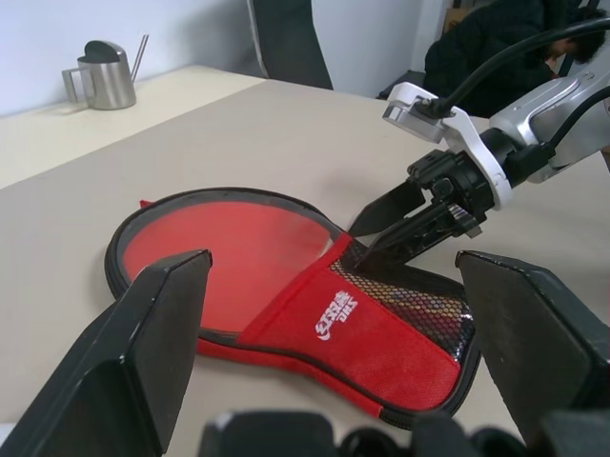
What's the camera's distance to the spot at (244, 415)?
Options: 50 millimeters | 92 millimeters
50 millimeters
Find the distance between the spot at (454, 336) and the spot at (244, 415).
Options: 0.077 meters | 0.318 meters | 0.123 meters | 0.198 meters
0.198 meters
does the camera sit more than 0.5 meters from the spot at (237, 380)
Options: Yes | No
No
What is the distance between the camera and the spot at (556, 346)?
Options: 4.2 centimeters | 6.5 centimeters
6.5 centimeters
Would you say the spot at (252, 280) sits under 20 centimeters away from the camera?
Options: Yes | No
No
